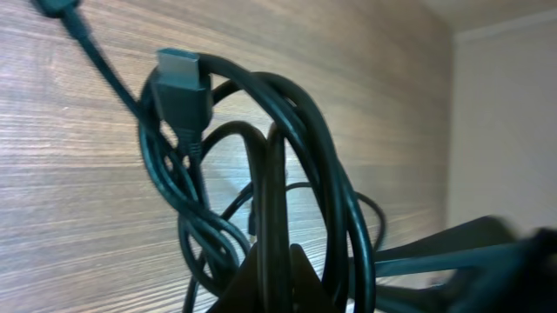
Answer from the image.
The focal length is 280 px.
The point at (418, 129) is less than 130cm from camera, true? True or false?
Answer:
True
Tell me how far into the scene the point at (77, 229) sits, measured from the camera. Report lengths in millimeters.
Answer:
Its depth is about 243mm.
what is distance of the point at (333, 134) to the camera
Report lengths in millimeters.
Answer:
It's about 465mm away.
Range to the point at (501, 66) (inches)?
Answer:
The depth is 29.0in.
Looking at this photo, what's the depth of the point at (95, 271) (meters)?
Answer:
Roughly 0.252m from the viewpoint.
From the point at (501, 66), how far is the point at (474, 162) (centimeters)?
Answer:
About 26.1cm, straight-line.
